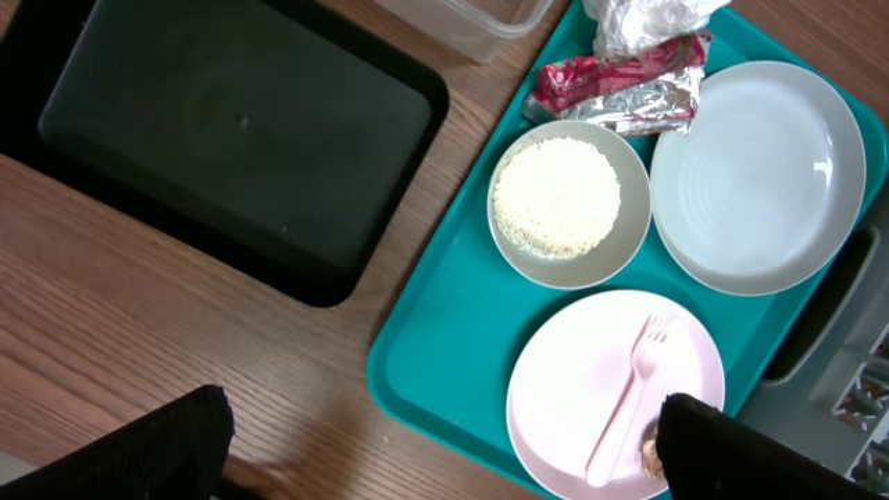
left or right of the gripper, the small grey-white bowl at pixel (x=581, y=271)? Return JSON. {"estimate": "right"}
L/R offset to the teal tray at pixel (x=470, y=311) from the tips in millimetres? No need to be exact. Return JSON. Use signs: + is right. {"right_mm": 20}
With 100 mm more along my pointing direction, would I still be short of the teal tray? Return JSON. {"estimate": true}
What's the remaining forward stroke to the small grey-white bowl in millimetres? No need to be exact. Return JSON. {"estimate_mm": 240}
